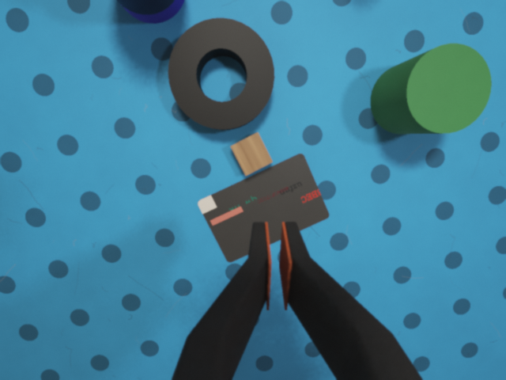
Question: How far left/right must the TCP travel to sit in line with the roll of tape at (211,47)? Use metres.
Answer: Approximately 0.032 m to the left.

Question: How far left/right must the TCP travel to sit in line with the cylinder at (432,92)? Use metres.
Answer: Approximately 0.094 m to the right.

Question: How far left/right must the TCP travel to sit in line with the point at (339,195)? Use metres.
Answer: Approximately 0.059 m to the right.

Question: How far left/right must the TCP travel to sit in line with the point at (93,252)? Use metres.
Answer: Approximately 0.127 m to the left.

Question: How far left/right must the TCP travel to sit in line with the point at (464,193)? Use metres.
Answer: Approximately 0.155 m to the right.

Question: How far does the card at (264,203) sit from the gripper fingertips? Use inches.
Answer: 4.1 in.

